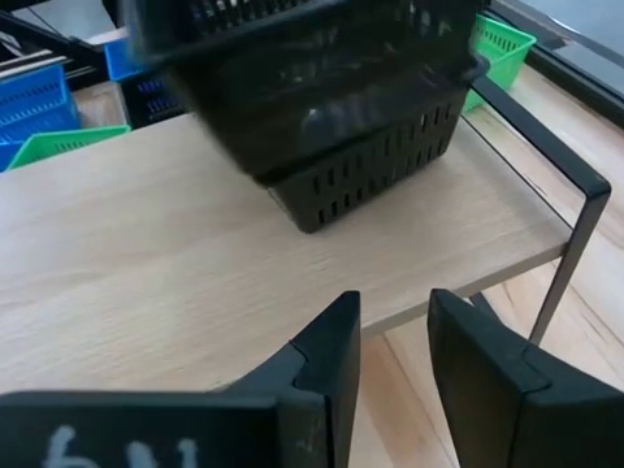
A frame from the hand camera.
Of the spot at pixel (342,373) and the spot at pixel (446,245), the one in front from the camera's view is the spot at pixel (342,373).
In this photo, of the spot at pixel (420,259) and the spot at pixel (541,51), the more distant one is the spot at pixel (541,51).
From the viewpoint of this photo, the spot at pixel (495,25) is 0.486 metres away.
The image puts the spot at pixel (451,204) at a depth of 0.210 metres.
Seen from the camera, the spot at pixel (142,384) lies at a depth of 0.179 metres.
